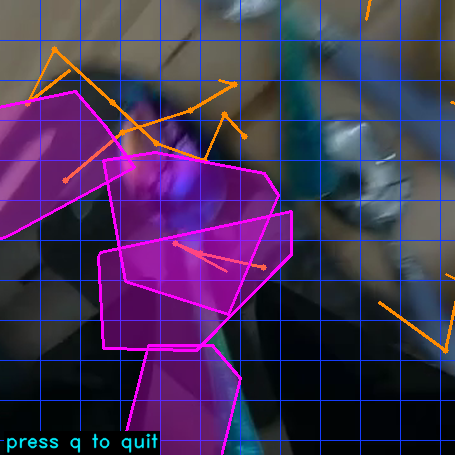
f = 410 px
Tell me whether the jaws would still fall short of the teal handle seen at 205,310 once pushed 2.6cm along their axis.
yes

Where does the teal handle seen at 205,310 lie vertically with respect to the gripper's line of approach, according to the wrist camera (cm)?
down: 3.9cm

